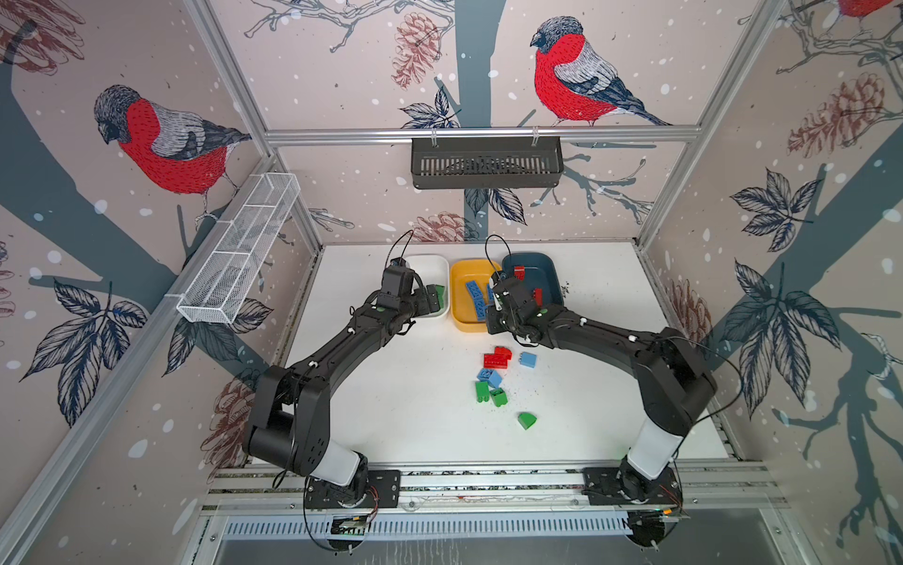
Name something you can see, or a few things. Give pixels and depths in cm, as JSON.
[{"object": "blue lego brick cluster", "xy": [491, 376], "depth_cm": 87.6}, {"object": "green lego brick", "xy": [527, 420], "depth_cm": 82.1}, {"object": "green lego brick", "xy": [499, 398], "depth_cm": 85.8}, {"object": "green lego brick", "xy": [482, 389], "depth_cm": 86.9}]
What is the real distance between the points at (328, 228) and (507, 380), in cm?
81.2
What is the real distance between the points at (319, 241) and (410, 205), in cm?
37.6
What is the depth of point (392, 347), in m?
0.976
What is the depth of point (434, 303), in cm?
82.5
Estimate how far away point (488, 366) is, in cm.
92.6
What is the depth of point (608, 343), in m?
0.546
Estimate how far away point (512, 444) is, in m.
0.813
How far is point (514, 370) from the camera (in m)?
0.929
